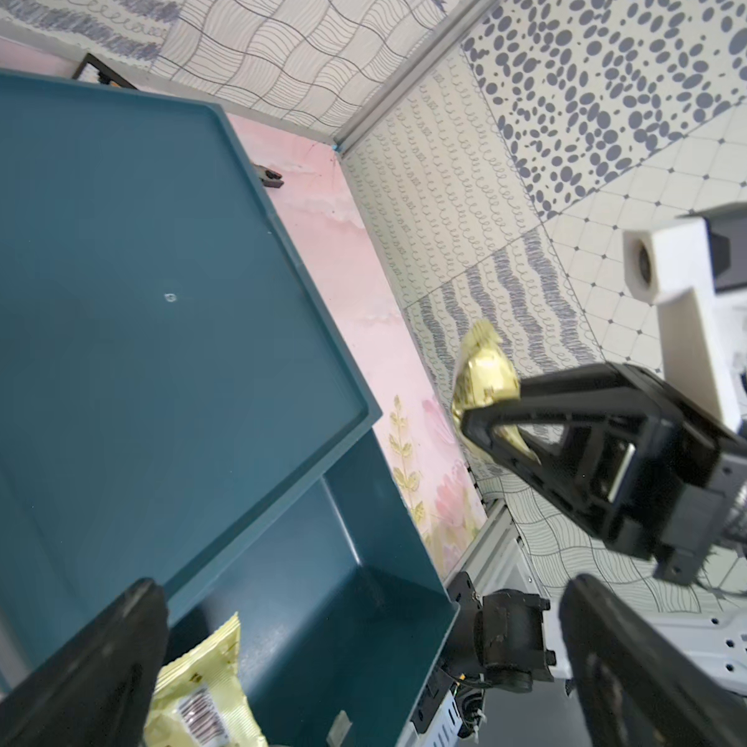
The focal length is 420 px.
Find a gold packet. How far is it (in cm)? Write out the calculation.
Position in the image: (483, 376)
Edge pixels: (454, 384), (519, 395)
Size in the image = sqrt((519 - 454)^2 + (395 - 384)^2) = 66 px
True size: about 3.4 cm
Depth = focal length * true size / size in the image = 420 * 3.4 / 66 = 21.6 cm
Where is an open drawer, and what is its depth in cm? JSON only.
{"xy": [376, 518], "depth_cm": 28.2}
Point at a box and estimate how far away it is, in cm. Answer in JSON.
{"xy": [66, 259], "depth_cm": 15.8}
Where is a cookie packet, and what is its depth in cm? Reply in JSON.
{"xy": [204, 686], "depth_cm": 18.7}
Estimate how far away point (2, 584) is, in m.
0.116
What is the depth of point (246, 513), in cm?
17.7
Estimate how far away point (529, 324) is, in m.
0.718
